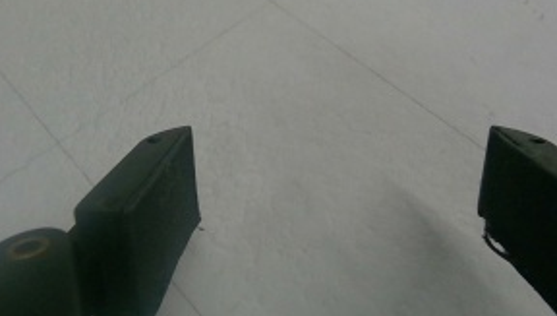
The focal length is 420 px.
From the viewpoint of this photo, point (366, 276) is 12 centimeters away.
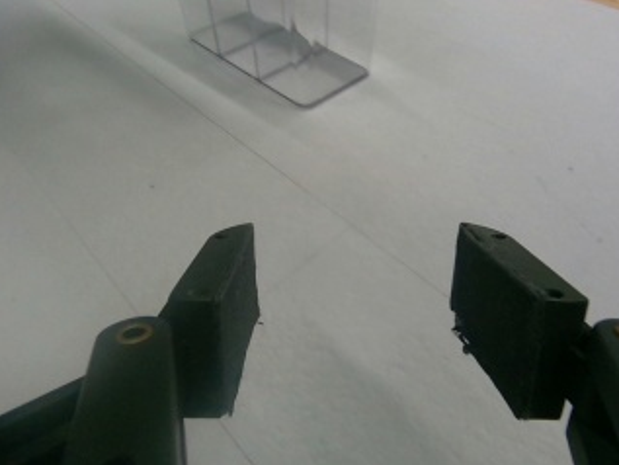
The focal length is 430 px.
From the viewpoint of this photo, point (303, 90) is 26 centimeters away.
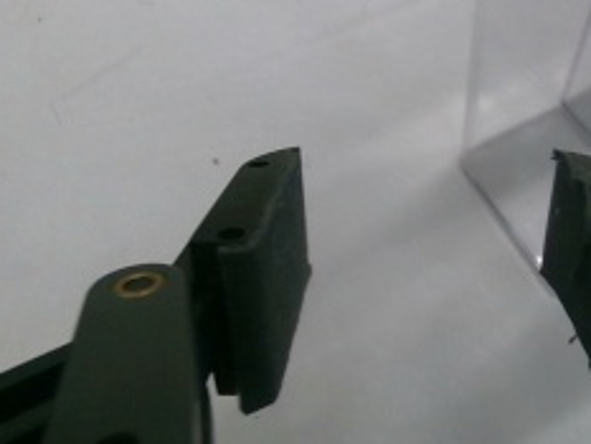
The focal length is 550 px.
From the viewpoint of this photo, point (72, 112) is 21 centimeters away.
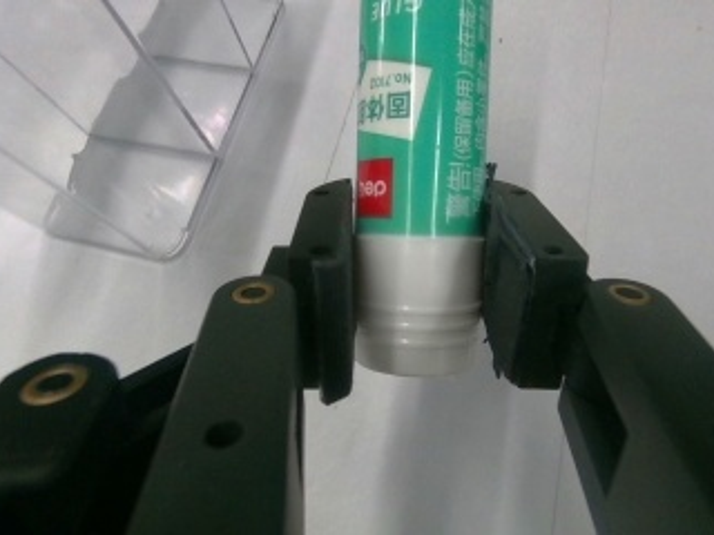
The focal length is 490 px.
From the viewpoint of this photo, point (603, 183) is 16 centimeters away.
